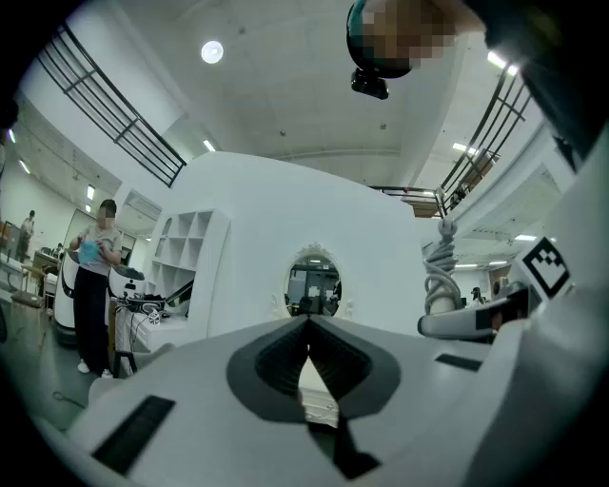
Who's closer to the camera, pixel 382,321 or pixel 292,124?
A: pixel 382,321
B: pixel 292,124
Answer: A
How far is pixel 363,213 away from pixel 333,289?
A: 467 millimeters
B: 710 millimeters
Answer: B
How much distance lies between pixel 189,244 and pixel 195,270, point to point?
A: 1528 millimeters
B: 751 millimeters
C: 369 millimeters
Answer: C
At what distance from the camera does pixel 379,211 appear?
A: 563 millimeters
B: 125 millimeters
C: 265 millimeters
D: 1194 millimeters
Answer: D
